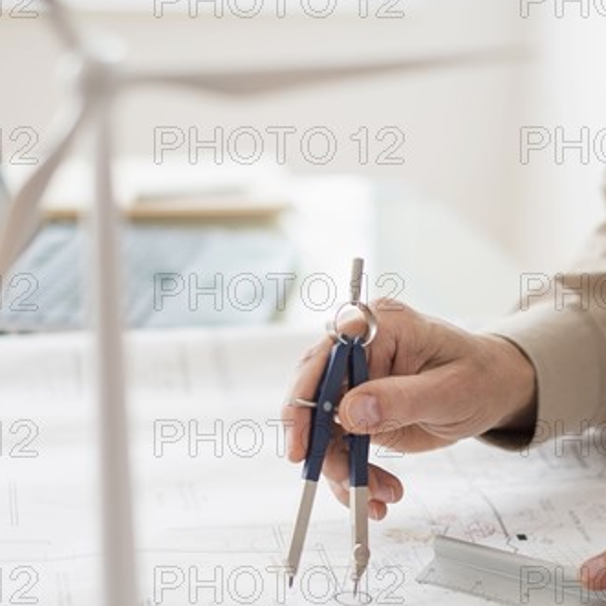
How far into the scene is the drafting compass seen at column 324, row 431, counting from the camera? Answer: 100.2 centimeters
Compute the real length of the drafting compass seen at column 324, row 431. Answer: 16.0 centimeters
